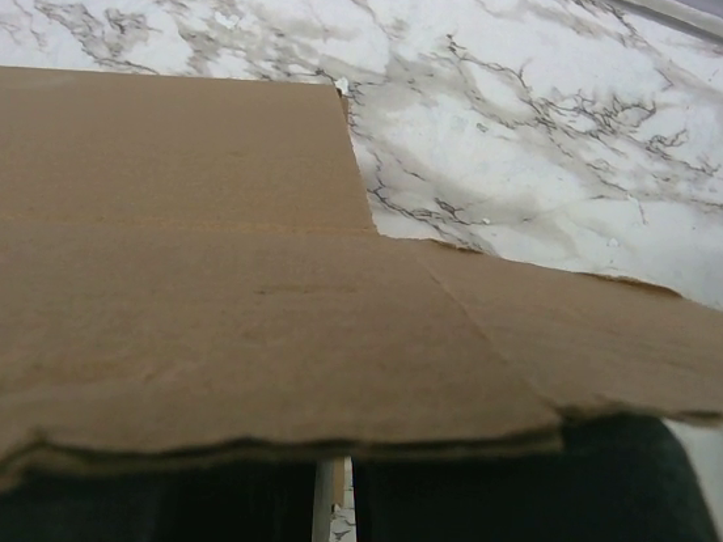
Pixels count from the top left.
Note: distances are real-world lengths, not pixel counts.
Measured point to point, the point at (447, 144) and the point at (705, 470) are 9.1 inches apart.
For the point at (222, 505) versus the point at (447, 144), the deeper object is the point at (447, 144).
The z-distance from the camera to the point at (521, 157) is 12.5 inches.
